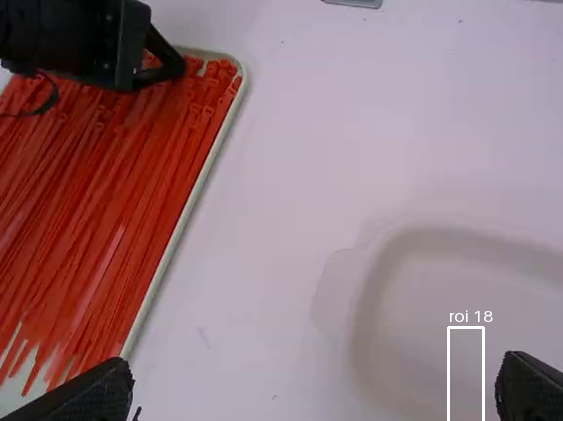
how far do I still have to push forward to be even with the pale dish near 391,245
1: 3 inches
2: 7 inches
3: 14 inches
2
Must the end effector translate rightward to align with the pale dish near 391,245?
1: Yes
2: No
1
